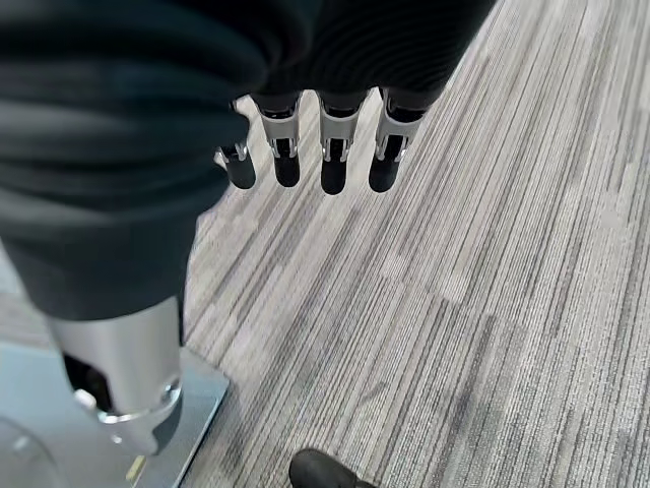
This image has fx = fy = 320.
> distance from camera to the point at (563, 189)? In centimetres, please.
53.7 centimetres.
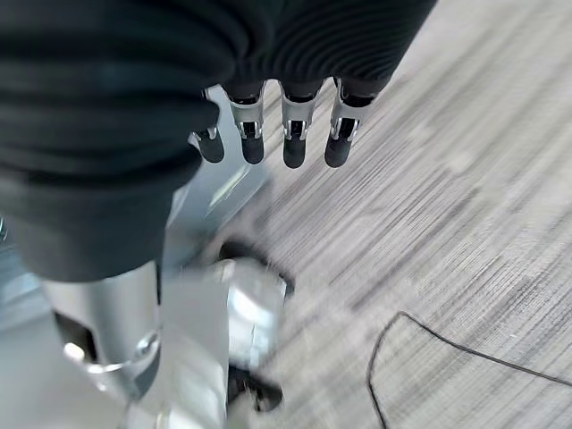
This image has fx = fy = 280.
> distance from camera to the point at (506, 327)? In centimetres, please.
55.8 centimetres.
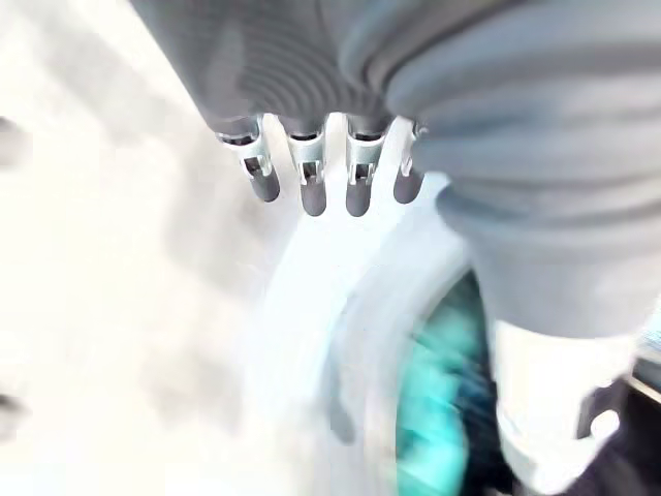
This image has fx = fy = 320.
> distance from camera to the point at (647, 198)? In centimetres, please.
5.0 centimetres.
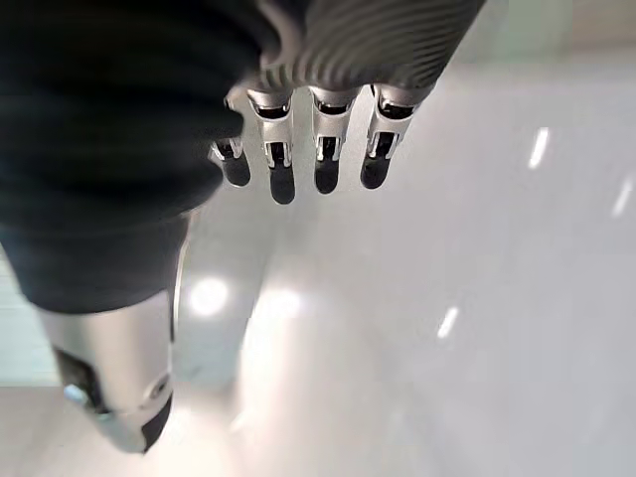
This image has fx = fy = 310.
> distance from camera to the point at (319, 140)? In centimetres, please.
15.8 centimetres.
